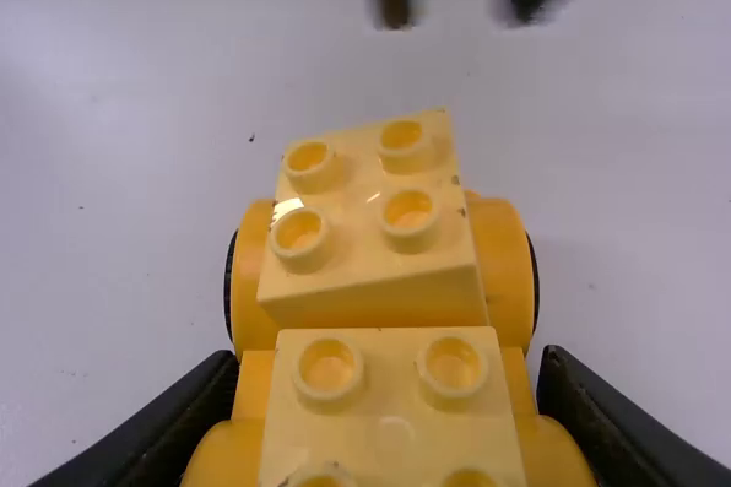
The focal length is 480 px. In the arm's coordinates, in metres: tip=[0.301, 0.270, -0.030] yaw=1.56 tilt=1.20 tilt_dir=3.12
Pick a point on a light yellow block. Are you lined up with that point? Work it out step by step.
Light yellow block: pixel (375, 407)
Going straight down, the gripper lands at: (387, 375)
Offset right in the image ≈ -0.002 m
Offset up in the image ≈ -0.017 m
Image right, in the arm's axes = (cos(yaw), sin(yaw)) = (cos(1.56), sin(1.56)) = (0.011, 1.000)
Image up, in the arm's axes = (-sin(yaw), cos(yaw)) = (-1.000, 0.011)
Move = offset right × image right + offset up × image up = -0.002 × (0.011, 1.000) + (-0.017) × (-1.000, 0.011) = (0.017, -0.002) m
Target = tip + move = (0.301, 0.270) + (0.017, -0.002) = (0.318, 0.268) m
Distance to move = √(0.017² + (-0.002)²) = 0.017 m
Lined up (within 0.02 m)? 0.017 < 0.02, so yes
